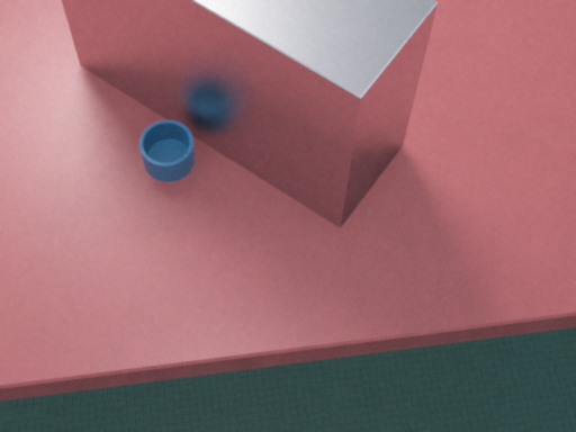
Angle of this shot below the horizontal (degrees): 63°
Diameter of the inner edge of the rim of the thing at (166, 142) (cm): 3.5 centimetres
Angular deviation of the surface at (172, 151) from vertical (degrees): 90°
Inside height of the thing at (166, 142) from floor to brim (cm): 2.2 centimetres
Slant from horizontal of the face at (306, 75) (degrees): 90°
